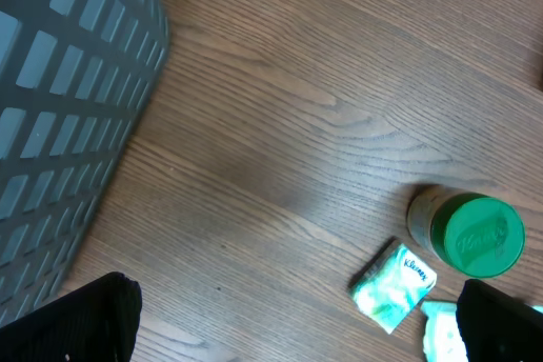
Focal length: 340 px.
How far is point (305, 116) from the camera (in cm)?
34.0
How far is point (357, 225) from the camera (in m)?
0.35
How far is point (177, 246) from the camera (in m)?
0.35
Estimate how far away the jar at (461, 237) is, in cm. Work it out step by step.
Actual size ≈ 6.1 cm
Endpoints: (448, 264), (483, 194)
Size in the image = sqrt((483 - 448)^2 + (264 - 194)^2) = 78 px
Distance from the camera = focal length * actual size / size in the image = 340 * 6.1 / 78 = 26.6 cm
